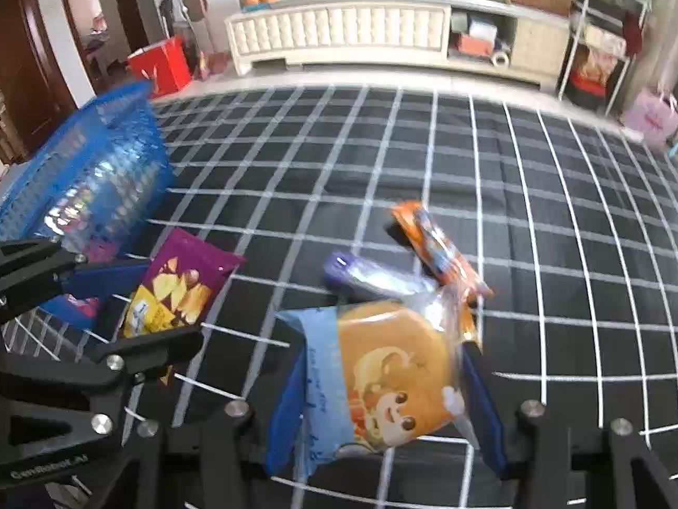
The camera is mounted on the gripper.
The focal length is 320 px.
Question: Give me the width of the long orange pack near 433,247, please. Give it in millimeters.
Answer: 25mm

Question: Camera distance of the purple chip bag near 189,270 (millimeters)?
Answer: 136mm

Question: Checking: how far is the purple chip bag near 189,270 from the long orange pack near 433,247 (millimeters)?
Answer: 165mm

